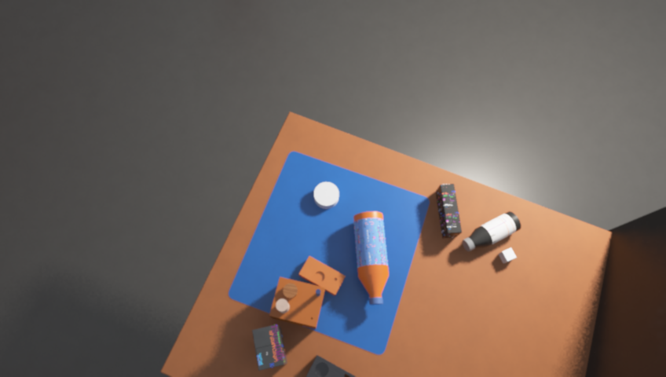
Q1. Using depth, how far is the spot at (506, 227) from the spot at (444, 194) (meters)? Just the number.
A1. 0.16

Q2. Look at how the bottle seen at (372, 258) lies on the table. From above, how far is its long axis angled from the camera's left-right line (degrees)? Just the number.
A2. 86

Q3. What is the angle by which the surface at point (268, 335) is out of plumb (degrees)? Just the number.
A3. 90

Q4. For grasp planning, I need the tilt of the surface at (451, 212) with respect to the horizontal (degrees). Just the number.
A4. 0

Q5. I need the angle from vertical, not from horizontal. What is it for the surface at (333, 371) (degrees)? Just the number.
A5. 90

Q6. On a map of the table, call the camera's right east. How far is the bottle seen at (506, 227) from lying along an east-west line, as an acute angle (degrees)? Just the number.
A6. 27

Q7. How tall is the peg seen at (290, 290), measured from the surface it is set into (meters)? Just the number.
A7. 0.01

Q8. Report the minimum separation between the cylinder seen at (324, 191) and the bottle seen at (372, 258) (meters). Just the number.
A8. 0.06

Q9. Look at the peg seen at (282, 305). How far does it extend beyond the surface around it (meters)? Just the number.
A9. 0.05

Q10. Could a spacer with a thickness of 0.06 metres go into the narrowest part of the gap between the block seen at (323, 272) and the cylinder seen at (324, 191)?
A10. yes

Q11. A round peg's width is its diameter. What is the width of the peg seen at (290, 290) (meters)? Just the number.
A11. 0.03

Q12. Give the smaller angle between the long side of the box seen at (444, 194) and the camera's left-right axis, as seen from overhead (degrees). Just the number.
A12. 86

